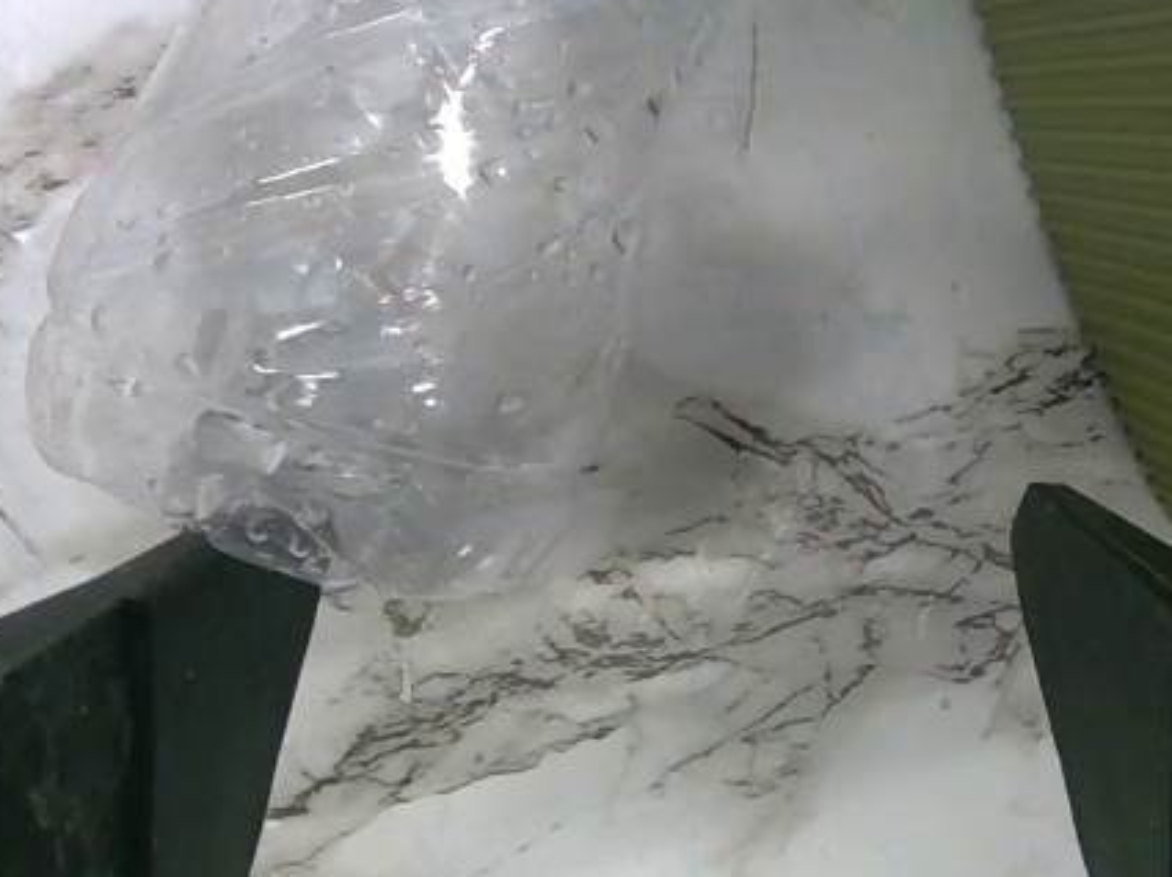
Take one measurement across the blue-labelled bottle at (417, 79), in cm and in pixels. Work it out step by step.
Real size: about 6.2 cm
Edge pixels: (197, 3), (647, 160)
Size in the image = sqrt((647 - 197)^2 + (160 - 3)^2) = 477 px
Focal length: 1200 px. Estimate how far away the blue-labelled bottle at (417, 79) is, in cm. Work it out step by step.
Depth = focal length * real size / size in the image = 1200 * 6.2 / 477 = 15.6 cm
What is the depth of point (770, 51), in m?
0.180
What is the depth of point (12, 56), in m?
0.152
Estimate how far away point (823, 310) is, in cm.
19.0
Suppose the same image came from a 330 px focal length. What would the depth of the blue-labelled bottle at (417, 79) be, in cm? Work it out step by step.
Depth = focal length * real size / size in the image = 330 * 6.2 / 477 = 4.3 cm
